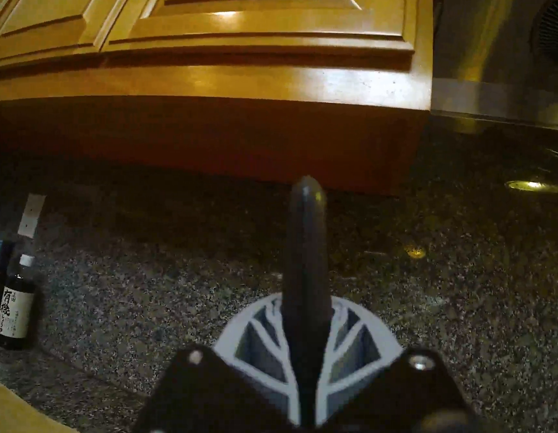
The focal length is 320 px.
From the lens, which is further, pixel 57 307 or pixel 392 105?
pixel 57 307

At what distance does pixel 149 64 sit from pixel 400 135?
13.18 inches

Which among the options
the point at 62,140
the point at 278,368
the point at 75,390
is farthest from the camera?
the point at 62,140

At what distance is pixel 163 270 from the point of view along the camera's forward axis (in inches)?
25.07

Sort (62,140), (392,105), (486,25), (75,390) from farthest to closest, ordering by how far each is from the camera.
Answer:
(62,140) → (75,390) → (486,25) → (392,105)

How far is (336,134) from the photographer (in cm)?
39.0

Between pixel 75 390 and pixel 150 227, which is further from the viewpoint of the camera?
pixel 150 227

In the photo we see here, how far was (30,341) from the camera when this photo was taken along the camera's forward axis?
26.05 inches

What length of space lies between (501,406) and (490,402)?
0.021 meters

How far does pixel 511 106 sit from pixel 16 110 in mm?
902

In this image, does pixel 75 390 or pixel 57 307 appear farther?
pixel 57 307

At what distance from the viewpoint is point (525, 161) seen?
515 millimetres

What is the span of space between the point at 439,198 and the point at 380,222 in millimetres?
116

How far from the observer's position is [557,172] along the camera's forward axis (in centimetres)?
49.4

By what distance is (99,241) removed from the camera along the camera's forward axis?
0.693 meters

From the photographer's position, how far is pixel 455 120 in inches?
20.94

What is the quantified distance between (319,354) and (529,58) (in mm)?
578

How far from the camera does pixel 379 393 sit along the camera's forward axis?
0.215ft

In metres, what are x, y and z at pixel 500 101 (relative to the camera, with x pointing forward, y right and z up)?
(0.494, 0.392, 0.206)

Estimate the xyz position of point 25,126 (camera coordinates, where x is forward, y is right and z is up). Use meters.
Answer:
(0.602, -0.528, 0.182)

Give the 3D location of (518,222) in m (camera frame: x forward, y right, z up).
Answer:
(0.494, 0.419, -0.011)

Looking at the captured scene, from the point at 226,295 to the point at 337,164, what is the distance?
31.7 cm

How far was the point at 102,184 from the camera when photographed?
732 mm
